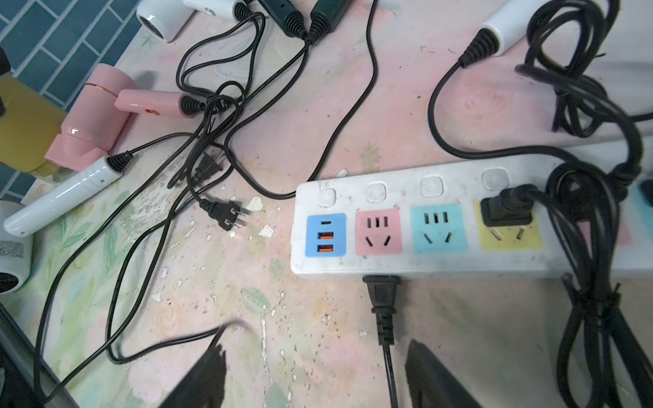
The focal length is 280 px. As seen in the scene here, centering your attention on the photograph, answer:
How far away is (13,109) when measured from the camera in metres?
0.338

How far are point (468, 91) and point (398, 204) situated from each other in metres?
0.138

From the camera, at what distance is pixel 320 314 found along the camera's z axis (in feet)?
0.778

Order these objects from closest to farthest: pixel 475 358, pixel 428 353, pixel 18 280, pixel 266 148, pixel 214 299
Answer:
pixel 428 353 → pixel 475 358 → pixel 214 299 → pixel 266 148 → pixel 18 280

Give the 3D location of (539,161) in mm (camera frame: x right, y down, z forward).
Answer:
(147, -28, 204)

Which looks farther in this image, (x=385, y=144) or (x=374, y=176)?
(x=385, y=144)

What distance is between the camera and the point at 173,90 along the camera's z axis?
43.4 centimetres

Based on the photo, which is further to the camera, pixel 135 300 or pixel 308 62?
pixel 308 62

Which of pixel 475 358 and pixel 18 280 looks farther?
pixel 18 280

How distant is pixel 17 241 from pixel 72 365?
200 millimetres

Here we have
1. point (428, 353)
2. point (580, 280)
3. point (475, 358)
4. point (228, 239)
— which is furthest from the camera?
point (228, 239)

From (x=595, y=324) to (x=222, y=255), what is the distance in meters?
0.281

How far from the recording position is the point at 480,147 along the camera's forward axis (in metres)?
0.250

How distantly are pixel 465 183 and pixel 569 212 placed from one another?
0.059m

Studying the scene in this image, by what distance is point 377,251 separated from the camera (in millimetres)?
212

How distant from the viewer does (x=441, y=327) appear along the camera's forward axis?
0.687 ft

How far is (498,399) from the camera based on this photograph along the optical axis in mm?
187

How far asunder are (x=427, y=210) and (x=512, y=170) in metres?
0.063

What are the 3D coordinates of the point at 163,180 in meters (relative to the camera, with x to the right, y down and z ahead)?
(-0.222, -0.030, 0.361)

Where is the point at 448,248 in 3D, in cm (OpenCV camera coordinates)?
(8.2, 2.9, 19.9)

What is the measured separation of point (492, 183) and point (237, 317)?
0.236 metres

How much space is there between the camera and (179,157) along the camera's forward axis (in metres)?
0.369

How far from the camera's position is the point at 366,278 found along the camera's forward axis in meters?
0.213
